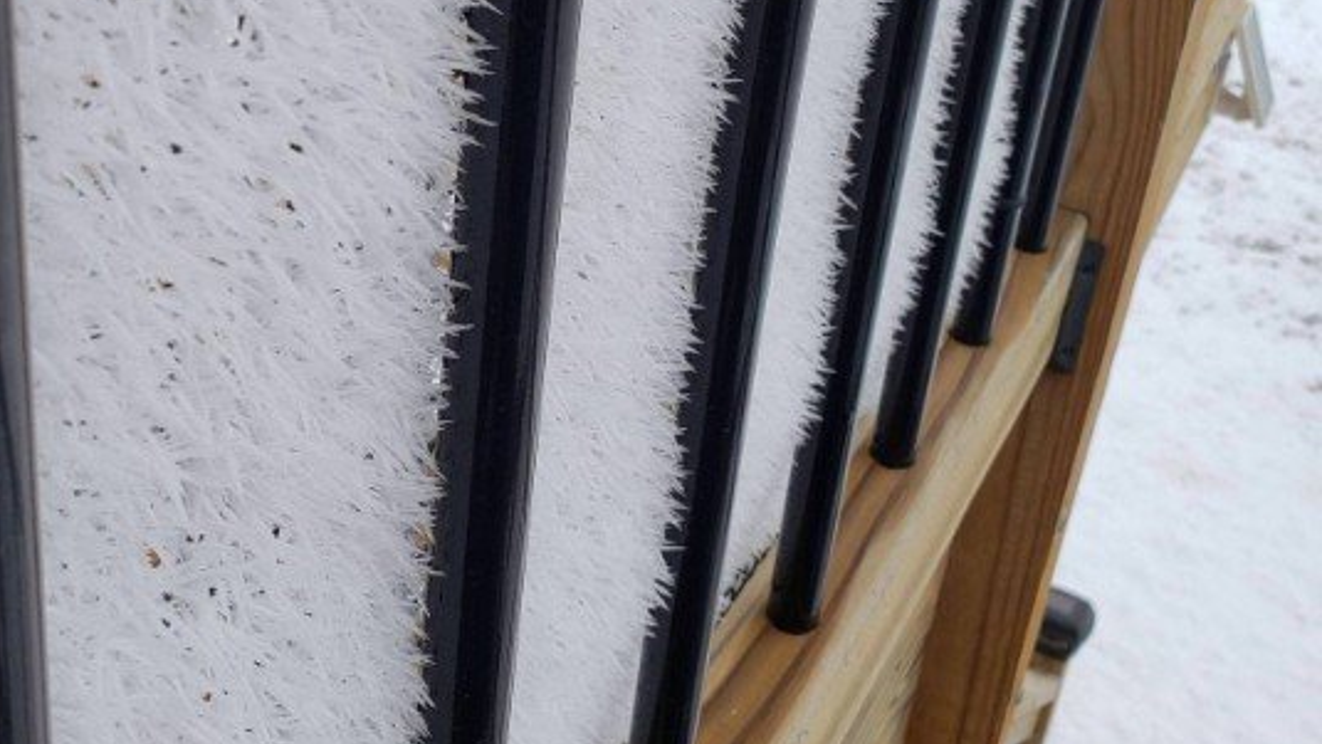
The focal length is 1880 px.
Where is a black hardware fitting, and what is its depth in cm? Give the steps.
Location: (1078, 307)
Opposite edges: (1061, 372), (1095, 240)
Span in the image = sqrt((1095 - 1061)^2 + (372 - 240)^2) = 136 px
Real span ≈ 8.5 cm
Distance from the camera = focal length * real span / span in the image = 1880 * 8.5 / 136 = 117.5 cm
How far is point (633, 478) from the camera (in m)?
0.69
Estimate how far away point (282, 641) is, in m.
0.57
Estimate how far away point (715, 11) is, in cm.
65.8
